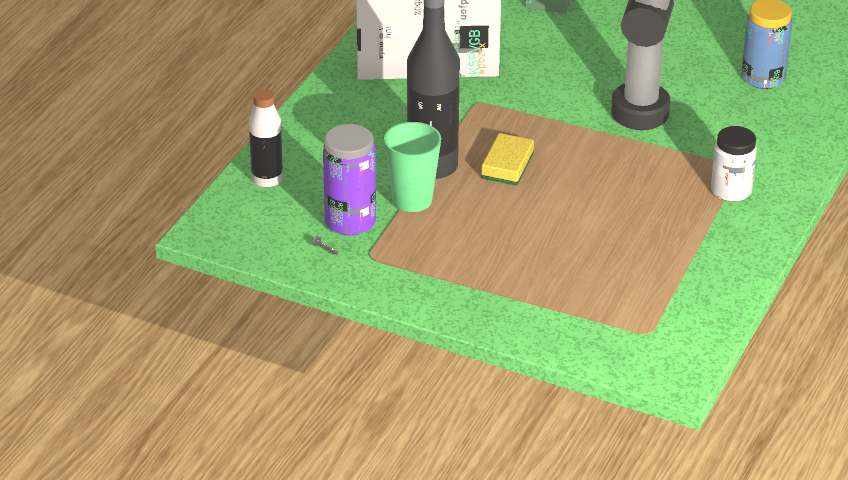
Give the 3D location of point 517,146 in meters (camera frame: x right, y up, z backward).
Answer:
(0.139, 0.139, -3.661)

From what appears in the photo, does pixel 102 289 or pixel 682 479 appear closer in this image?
pixel 682 479

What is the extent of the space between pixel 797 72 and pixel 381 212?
0.740 metres

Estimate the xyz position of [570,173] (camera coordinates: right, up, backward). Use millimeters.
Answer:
(217, 98, -3652)

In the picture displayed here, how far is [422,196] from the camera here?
3560 mm

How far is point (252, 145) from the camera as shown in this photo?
11.780 feet

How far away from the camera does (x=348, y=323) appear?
478.9 centimetres

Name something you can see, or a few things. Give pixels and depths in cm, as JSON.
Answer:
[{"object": "sponge", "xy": [507, 159], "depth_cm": 363.6}, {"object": "jar", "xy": [349, 179], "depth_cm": 346.9}]

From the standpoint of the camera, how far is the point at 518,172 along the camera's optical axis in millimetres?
3616

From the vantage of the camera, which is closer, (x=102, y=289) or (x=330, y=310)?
(x=330, y=310)

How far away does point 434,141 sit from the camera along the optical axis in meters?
3.555

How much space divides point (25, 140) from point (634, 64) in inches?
76.57

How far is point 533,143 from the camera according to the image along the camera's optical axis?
367.4 cm

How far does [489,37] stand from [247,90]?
5.470 ft

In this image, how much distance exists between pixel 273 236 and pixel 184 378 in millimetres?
1181

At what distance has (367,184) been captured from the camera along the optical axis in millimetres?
3487

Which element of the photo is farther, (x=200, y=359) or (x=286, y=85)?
(x=286, y=85)

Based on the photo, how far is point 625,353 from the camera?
3341 mm
